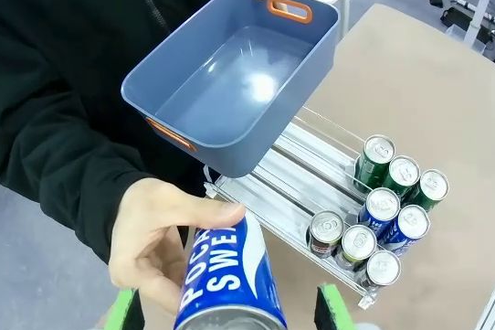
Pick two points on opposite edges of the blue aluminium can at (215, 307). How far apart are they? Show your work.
True span ≈ 4.7 cm
Endpoints: (176, 318), (276, 292)
Span in the image = sqrt((276 - 176)^2 + (318 - 292)^2) = 103 px
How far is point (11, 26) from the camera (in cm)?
32.0
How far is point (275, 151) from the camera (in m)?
0.668
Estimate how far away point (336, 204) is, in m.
0.600
